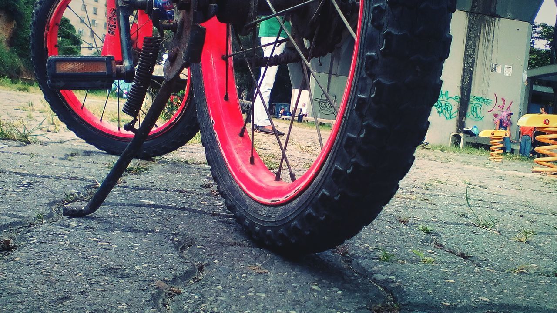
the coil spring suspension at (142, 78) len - 16.0 centimetres
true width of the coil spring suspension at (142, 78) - 2.7 centimetres
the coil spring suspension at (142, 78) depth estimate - 108.4 centimetres
